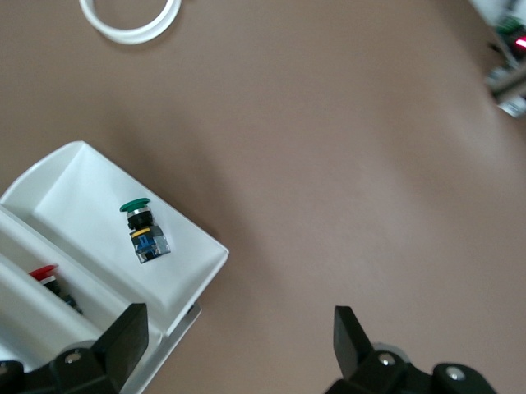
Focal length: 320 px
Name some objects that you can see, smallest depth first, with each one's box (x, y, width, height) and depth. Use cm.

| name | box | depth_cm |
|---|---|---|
| white plastic bin | [0, 142, 228, 251] | 45.5 |
| white ring | [79, 0, 102, 44] | 51.5 |

